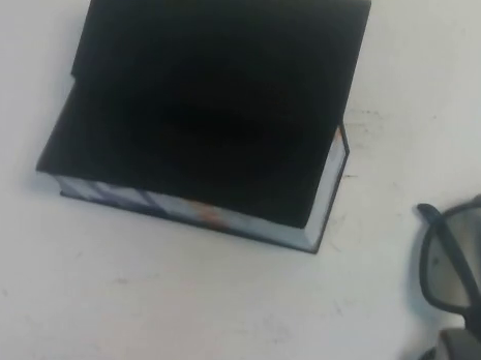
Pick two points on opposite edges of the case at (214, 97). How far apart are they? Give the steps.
Actual span ≈ 16.1 cm
Opposite edges: (73, 65), (343, 127)
Span in the image = √((343 - 73)² + (127 - 65)²) = 277 px
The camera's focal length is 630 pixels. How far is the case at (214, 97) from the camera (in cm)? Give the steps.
Depth = focal length · actual span / span in the image = 630 · 16.1 / 277 = 36.6 cm
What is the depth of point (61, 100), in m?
0.432
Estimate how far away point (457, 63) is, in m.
0.378
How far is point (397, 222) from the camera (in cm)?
35.4
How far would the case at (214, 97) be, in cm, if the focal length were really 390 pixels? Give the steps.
Depth = focal length · actual span / span in the image = 390 · 16.1 / 277 = 22.7 cm
